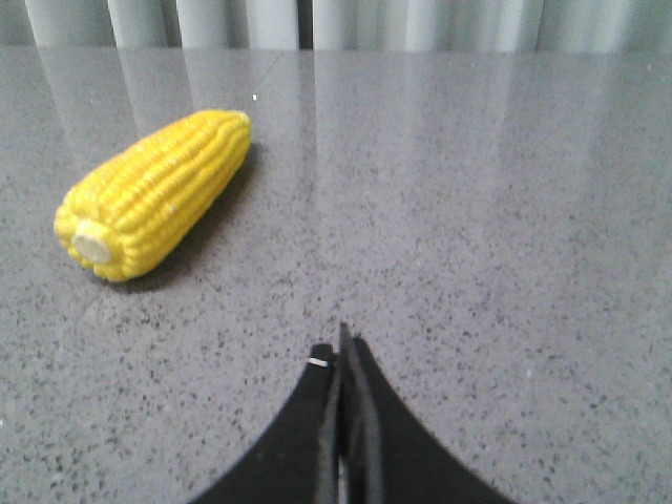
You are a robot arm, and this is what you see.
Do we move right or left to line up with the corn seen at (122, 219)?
left

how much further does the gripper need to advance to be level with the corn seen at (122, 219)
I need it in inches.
4.4

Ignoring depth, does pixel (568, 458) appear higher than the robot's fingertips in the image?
no

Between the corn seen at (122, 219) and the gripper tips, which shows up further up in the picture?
the corn seen at (122, 219)

